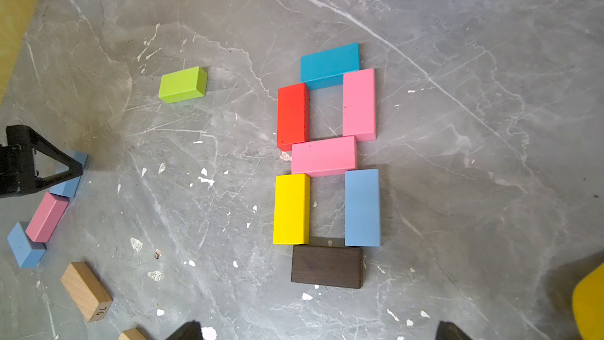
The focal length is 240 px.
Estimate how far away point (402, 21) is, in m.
0.239
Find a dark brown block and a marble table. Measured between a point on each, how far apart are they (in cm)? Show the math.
Dark brown block: pixel (326, 266), depth ~ 20.0 cm
Marble table: pixel (483, 129), depth ~ 19.8 cm
Difference in the image plane ~ 16.5 cm
Depth difference = 20.0 - 19.8 = 0.2 cm
Distance = sqrt(difference in the image plane**2 + depth difference**2) = sqrt(16.5**2 + 0.2**2) = 16.5 cm
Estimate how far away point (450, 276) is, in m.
0.185
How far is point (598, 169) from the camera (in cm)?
17.1
